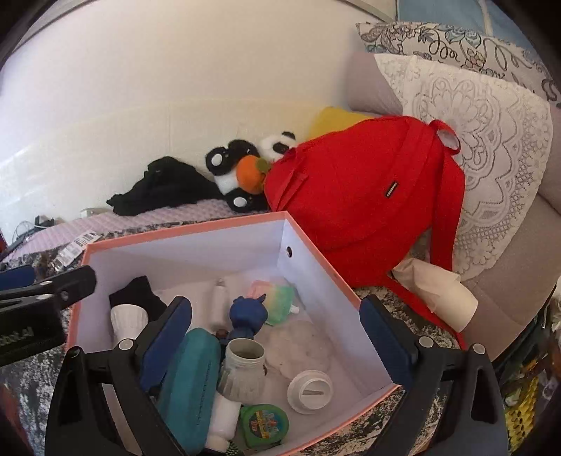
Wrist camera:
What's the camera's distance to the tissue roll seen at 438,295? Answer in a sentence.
The tissue roll seen at 438,295 lies at roughly 34.2cm from the camera.
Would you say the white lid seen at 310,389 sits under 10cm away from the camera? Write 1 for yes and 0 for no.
0
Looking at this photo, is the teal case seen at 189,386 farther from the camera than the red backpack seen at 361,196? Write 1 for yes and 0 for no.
0
